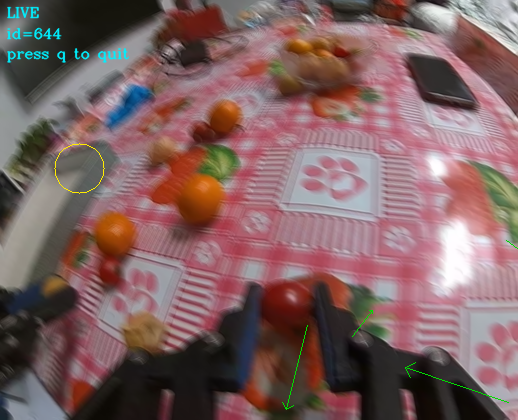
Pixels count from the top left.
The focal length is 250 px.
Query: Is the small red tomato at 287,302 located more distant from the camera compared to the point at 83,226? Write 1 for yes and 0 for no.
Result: 0
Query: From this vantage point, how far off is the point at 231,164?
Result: 224 millimetres
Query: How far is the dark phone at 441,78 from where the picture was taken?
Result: 237 millimetres
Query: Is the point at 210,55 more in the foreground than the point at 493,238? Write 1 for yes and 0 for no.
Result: 0
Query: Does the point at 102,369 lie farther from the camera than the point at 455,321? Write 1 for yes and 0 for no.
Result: 1
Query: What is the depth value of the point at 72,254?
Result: 216 millimetres
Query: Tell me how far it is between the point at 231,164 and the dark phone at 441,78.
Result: 295 millimetres
